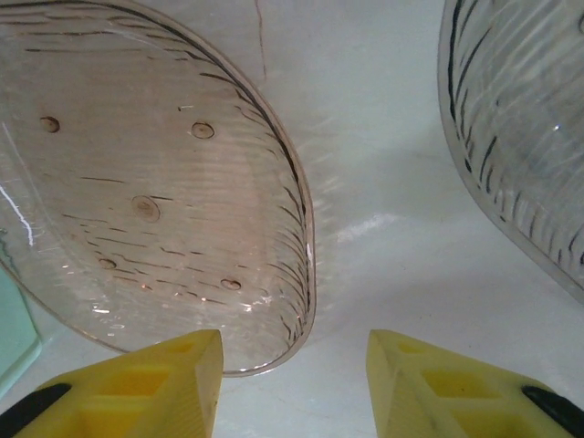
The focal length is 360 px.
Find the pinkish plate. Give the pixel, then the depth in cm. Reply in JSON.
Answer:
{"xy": [138, 182], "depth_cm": 13.0}

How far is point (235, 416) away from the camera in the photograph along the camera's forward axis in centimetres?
20.8

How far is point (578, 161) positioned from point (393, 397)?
68 millimetres

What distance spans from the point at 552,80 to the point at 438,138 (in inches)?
1.01

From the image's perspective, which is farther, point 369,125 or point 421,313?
point 421,313

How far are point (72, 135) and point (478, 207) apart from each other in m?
0.14

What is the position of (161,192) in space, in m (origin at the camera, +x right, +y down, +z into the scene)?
(-0.047, -0.009, 0.129)

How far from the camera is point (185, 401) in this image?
2.60 inches

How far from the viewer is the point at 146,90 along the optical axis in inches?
4.23

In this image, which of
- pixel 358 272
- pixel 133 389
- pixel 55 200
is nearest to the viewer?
pixel 133 389

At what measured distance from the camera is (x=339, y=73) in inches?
3.57

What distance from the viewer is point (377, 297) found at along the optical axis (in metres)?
0.13

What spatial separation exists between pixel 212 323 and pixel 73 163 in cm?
8.6

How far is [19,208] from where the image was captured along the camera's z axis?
16.0 cm

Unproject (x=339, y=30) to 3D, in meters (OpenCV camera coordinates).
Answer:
(0.012, -0.045, 0.085)

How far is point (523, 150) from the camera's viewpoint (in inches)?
3.33

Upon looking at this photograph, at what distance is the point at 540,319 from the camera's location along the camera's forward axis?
0.375ft

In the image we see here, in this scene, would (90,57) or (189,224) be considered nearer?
(90,57)

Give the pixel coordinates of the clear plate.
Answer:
(525, 127)
